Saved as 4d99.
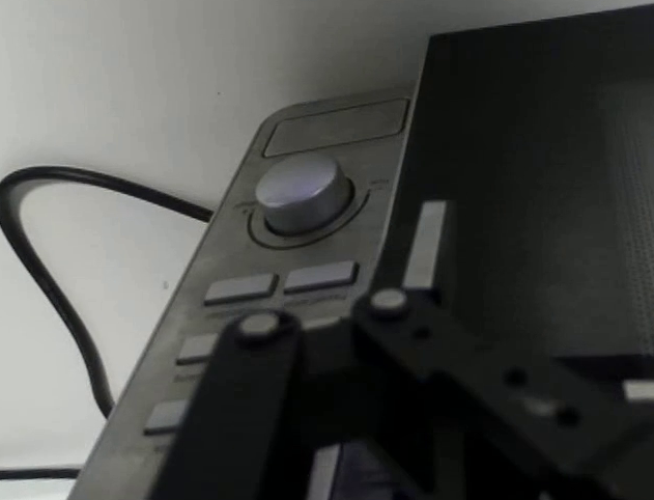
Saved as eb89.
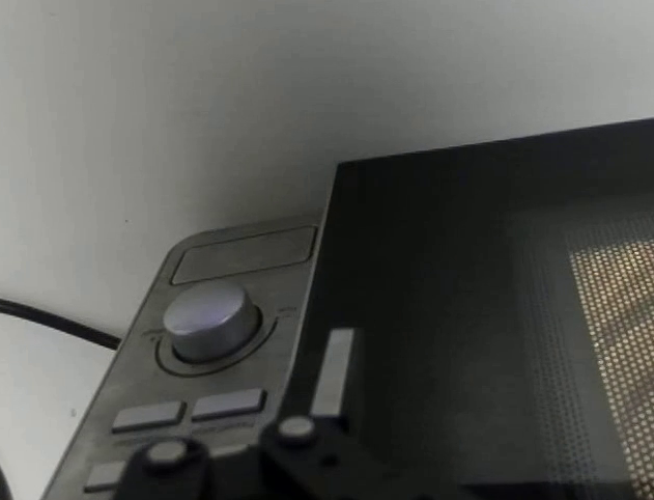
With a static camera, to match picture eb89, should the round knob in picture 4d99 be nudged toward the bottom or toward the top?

toward the bottom

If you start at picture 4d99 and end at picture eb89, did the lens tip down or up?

up

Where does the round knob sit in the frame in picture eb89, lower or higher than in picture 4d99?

lower

